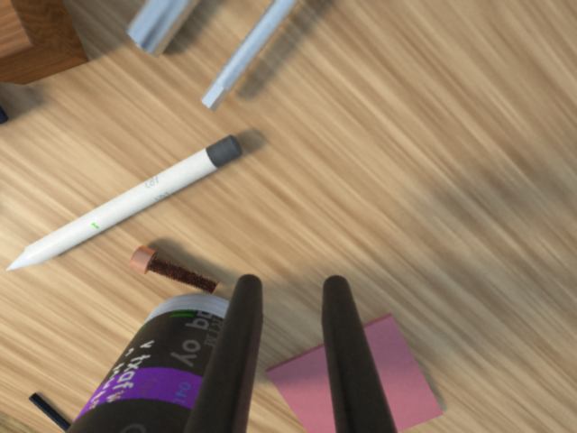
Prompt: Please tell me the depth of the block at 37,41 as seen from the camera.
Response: 10.5 centimetres

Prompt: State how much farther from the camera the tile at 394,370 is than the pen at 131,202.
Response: 3.7 centimetres

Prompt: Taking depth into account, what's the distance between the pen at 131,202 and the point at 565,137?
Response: 19.9 centimetres

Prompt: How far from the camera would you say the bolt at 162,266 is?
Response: 15.2 centimetres

